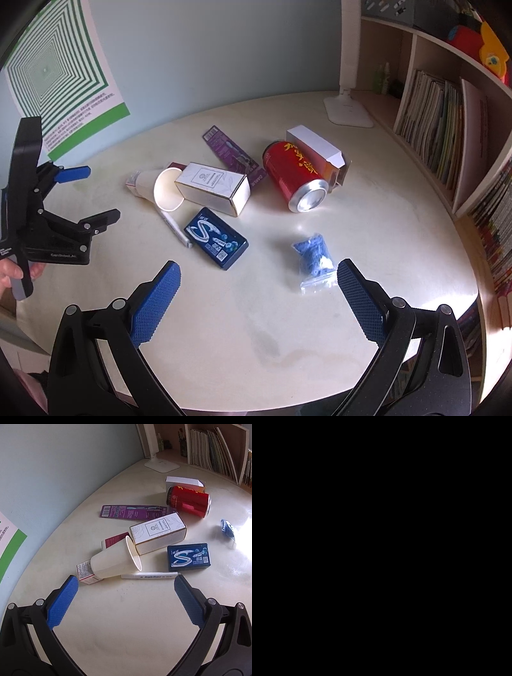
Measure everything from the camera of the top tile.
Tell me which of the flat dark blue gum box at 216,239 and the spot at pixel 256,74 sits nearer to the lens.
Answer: The flat dark blue gum box at 216,239
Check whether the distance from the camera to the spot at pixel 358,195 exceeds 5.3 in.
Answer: Yes
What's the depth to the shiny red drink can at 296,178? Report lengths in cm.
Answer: Approx. 25.0 cm
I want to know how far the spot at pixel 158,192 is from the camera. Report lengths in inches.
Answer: Approx. 11.1 in
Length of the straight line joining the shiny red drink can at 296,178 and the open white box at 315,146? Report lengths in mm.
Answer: Approx. 76 mm
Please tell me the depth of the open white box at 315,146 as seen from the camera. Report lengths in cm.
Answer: Approx. 28.3 cm
